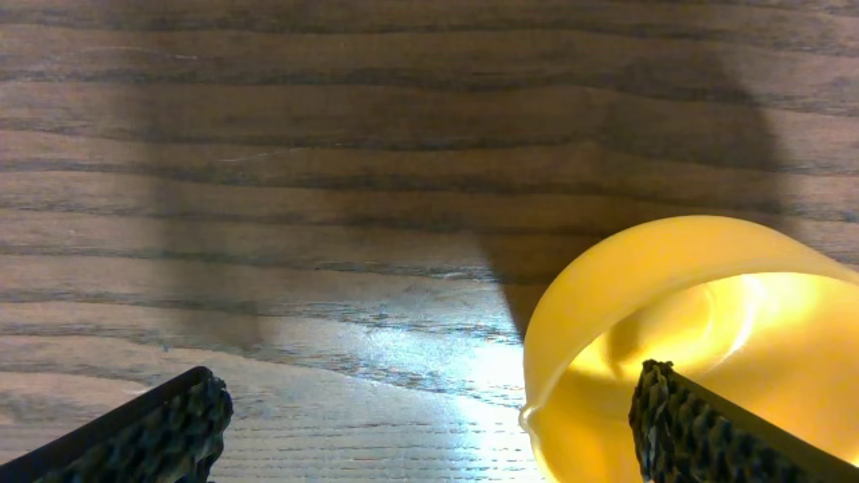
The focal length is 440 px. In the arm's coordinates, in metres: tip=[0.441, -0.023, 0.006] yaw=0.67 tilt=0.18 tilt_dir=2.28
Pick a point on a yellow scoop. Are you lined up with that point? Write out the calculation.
Yellow scoop: pixel (771, 346)
Going straight down, the gripper lands at: (429, 359)
Offset right in the image ≈ 0.079 m
Offset up in the image ≈ 0.009 m
Image right, in the arm's axes = (cos(yaw), sin(yaw)) = (cos(0.67), sin(0.67)) = (0.784, 0.621)
Image up, in the arm's axes = (-sin(yaw), cos(yaw)) = (-0.621, 0.784)
Move = offset right · image right + offset up · image up = 0.079 · (0.784, 0.621) + 0.009 · (-0.621, 0.784) = (0.056, 0.056) m
Target = tip + move = (0.441, -0.023) + (0.056, 0.056) = (0.497, 0.033) m
Length of the move = √(0.056² + 0.056²) = 0.079 m
Lined up (within 0.02 m)? 0.079 ≥ 0.02, so no
